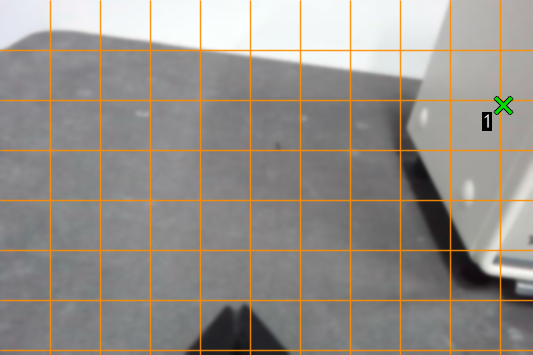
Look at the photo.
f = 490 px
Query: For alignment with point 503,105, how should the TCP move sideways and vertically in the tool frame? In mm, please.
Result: 159 millimetres to the right, 22 millimetres up
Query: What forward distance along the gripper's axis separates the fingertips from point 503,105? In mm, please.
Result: 192 millimetres
